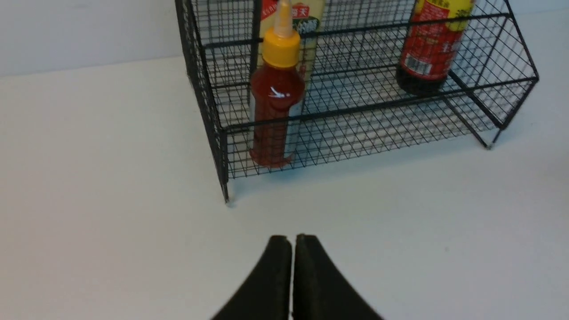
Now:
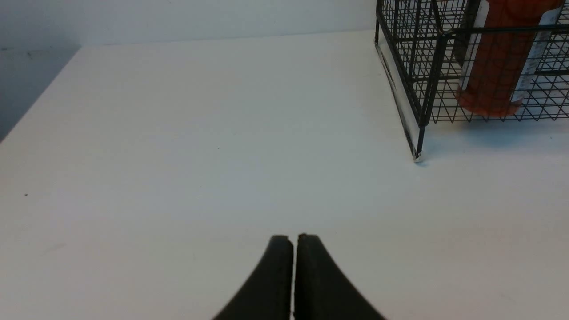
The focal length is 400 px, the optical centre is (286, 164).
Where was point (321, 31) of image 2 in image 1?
[136, 59]
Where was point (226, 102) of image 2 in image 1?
[37, 159]
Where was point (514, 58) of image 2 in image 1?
[280, 132]
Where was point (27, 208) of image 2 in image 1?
out of view
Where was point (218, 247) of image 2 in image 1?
out of view
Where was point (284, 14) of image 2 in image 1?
[93, 47]
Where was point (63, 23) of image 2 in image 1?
out of view
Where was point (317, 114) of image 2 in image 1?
[134, 165]
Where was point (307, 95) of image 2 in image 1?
[124, 142]
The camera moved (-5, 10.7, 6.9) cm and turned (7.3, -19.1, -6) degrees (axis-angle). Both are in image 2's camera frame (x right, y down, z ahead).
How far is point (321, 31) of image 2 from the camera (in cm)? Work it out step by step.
In image 1: (136, 59)
Lens distortion: small
Corrected for the turn = (136, 59) rotated by (-7.3, 19.1, 6) degrees = (286, 110)
Parallax in y = 110 - 31 = 79 px
Pixels from centre = 110 - 164 = -54 px
Depth = (focal length * move down - pixels from centre * move ahead) / parallax = (400 * 10.7 - (-54) * 6.9) / 79 = (4280 - (-372.6)) / 79 = 4652.6 / 79 = 58.9 cm
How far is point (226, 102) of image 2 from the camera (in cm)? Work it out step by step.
In image 1: (37, 159)
Lens distortion: small
Corrected for the turn = (37, 159) rotated by (-7.3, 19.1, 6) degrees = (194, 192)
Parallax in y = 192 - 102 = 90 px
Pixels from centre = 192 - 164 = 28 px
Depth = (focal length * move down - pixels from centre * move ahead) / parallax = (400 * 10.7 - 28 * 6.9) / 90 = (4280 - 193.2) / 90 = 4086.8 / 90 = 45.4 cm
